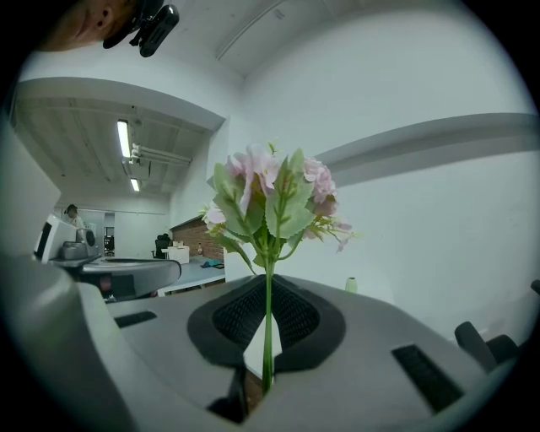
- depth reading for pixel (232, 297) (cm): 6.6
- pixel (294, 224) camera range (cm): 10.2
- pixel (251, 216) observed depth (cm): 10.4
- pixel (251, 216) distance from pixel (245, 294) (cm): 5.9
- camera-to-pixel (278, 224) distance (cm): 10.1
